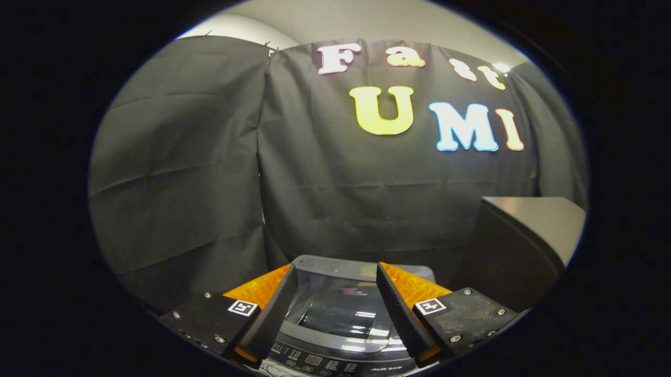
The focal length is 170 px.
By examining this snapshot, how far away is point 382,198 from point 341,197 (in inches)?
7.74

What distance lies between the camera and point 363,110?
754mm

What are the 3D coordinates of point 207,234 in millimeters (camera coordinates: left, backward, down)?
(541, -528, 181)

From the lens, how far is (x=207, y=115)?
490mm

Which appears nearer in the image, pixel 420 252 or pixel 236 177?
pixel 236 177

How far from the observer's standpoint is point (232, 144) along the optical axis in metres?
0.62

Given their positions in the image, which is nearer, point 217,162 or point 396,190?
point 217,162

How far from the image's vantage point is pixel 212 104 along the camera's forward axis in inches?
19.44

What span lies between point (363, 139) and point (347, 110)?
19.9 cm

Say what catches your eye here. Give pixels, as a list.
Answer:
- washing machine [341, 314]
- control panel [325, 361]

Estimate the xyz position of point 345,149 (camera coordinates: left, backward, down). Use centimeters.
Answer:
(-2.3, -78.2, -24.9)

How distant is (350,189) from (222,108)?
773 millimetres

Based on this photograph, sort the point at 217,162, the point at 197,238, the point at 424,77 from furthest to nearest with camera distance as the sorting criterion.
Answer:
the point at 424,77 → the point at 217,162 → the point at 197,238

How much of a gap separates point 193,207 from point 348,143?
29.76 inches

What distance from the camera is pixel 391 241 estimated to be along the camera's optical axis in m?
0.81

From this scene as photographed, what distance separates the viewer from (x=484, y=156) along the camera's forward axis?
2.056ft

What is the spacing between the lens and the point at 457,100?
61.1 centimetres

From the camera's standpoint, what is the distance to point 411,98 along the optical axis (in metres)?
0.70
